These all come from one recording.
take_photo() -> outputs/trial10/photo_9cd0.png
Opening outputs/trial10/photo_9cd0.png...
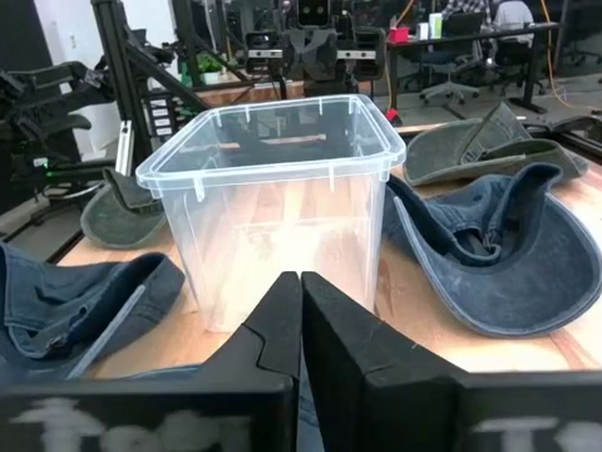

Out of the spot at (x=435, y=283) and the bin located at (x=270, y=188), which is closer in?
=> the bin located at (x=270, y=188)
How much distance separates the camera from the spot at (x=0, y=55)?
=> about 2.75 m
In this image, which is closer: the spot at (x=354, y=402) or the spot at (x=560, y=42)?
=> the spot at (x=354, y=402)
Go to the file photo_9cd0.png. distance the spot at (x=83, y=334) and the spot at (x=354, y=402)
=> about 0.35 m
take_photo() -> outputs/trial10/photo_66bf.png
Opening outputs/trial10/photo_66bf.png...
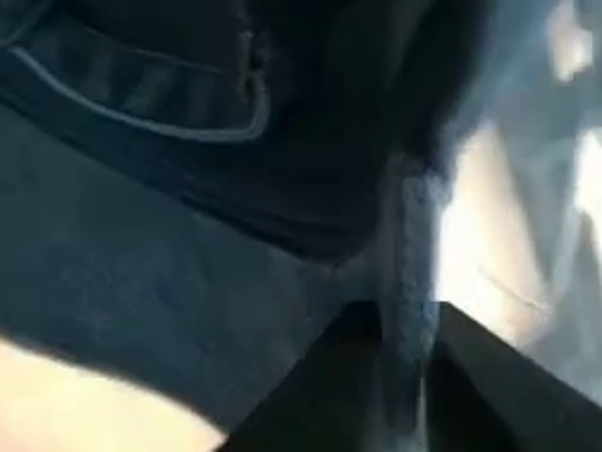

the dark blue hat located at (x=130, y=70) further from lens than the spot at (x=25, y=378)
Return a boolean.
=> false
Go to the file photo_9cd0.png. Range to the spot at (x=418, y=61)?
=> about 4.54 m
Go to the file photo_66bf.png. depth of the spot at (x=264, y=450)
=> about 0.06 m
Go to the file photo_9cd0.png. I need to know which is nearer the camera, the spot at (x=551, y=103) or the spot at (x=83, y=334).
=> the spot at (x=83, y=334)
